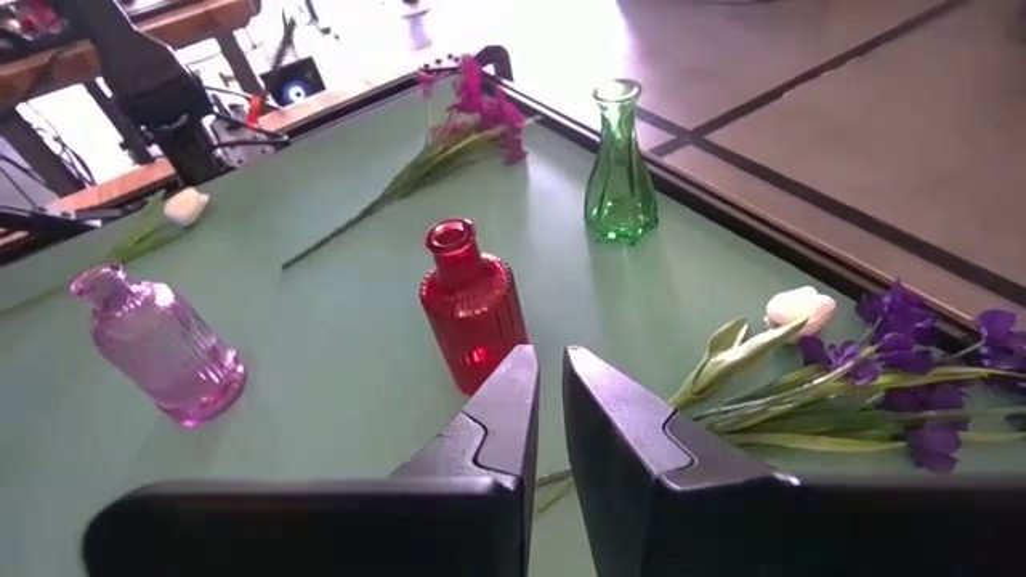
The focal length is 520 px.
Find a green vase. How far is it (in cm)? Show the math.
Location: (621, 213)
Opposite edges: (622, 80), (622, 242)
Apparent size = 242 - 80 = 162 px
True size: about 13.3 cm
Distance = focal length * true size / apparent size = 520 * 13.3 / 162 = 42.7 cm
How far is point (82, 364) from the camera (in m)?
0.463
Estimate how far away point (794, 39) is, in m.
2.598
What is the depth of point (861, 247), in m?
1.554
